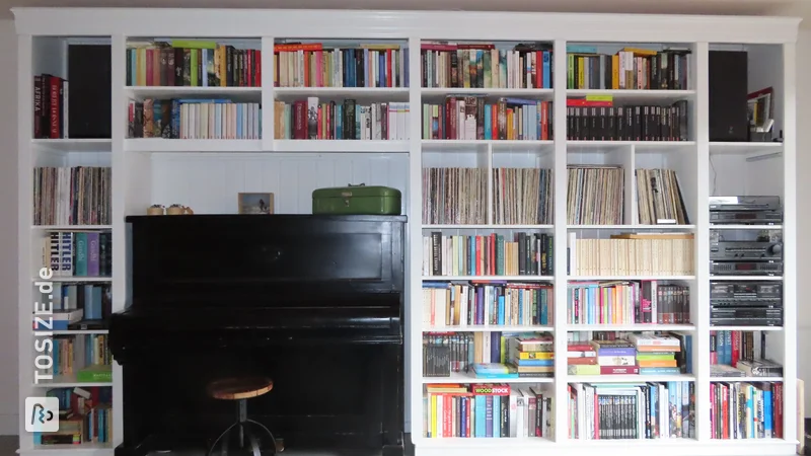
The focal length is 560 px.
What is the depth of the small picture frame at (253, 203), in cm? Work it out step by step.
Opposite edges: (237, 202), (274, 202)
Real size ≈ 21.0 cm
Size in pixels = 274 − 237 = 37 px
Distance from the camera = focal length × real size ÷ size in pixels = 560 × 21.0 ÷ 37 = 317.8 cm
